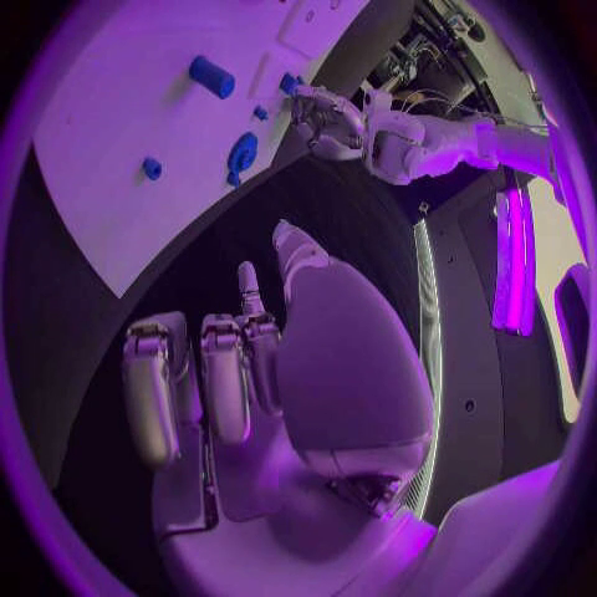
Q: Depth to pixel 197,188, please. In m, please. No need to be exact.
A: around 0.20 metres
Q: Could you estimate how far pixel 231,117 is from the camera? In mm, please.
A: around 156 millimetres
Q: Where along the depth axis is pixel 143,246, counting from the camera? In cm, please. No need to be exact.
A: around 16 centimetres
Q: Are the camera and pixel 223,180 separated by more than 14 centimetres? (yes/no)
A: yes
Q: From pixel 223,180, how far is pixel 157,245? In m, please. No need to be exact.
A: around 0.14 metres
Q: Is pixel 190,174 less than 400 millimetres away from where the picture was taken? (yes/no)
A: yes
